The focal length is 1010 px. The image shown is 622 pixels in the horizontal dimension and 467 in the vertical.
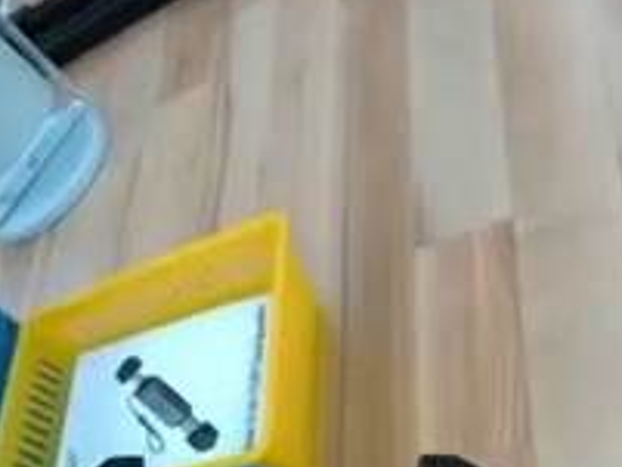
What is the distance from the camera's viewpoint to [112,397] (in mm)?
430

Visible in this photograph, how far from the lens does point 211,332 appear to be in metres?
0.422

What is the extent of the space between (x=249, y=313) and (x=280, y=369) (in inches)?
2.16

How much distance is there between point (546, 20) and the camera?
0.477 m

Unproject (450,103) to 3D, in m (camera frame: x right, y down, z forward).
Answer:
(0.063, -0.059, 0.481)

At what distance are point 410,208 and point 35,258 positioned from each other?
0.889 ft

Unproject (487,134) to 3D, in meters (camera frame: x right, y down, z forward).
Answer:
(0.075, -0.042, 0.454)

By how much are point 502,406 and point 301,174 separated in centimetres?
18.7

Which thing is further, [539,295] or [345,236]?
[345,236]

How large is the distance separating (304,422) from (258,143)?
0.675ft

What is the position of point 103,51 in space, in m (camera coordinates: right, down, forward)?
(-0.151, -0.131, 0.725)

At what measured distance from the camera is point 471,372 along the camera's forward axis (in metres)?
0.383

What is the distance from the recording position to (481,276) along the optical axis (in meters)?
0.408

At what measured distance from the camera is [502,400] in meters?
0.368

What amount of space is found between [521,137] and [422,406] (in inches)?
5.05

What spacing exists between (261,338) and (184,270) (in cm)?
5.2

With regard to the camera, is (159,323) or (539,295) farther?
(159,323)

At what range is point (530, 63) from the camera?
1.527 feet

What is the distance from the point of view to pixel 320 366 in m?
0.414

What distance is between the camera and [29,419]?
1.446ft

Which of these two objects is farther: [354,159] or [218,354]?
[354,159]
